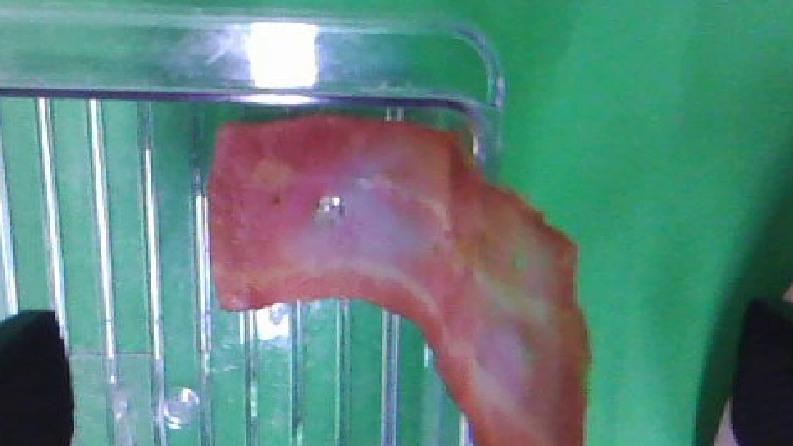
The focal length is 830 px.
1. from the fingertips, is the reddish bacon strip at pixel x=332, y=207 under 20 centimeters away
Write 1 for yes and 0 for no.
1
